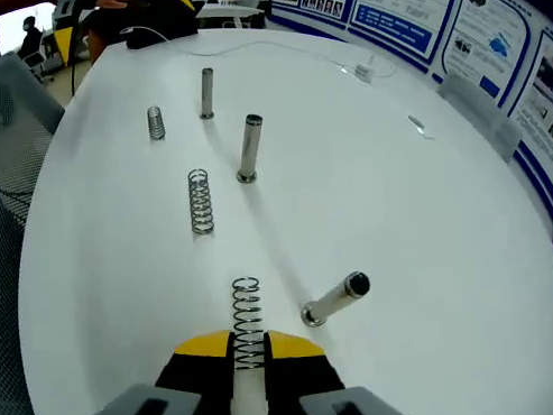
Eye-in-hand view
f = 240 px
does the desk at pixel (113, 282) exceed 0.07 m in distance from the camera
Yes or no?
yes
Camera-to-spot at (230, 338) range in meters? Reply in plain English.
0.099 m from the camera.
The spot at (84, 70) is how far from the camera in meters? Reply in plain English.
It's 2.257 m away.
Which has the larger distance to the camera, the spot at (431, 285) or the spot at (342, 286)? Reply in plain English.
Farther: the spot at (431, 285)
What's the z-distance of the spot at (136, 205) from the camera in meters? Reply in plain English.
0.160 m.
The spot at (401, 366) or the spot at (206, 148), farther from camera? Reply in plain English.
The spot at (206, 148) is the more distant one.
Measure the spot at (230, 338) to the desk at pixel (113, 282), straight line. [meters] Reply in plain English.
About 0.087 m, straight-line.
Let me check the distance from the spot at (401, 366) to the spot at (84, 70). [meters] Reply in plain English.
About 4.285 m, straight-line.
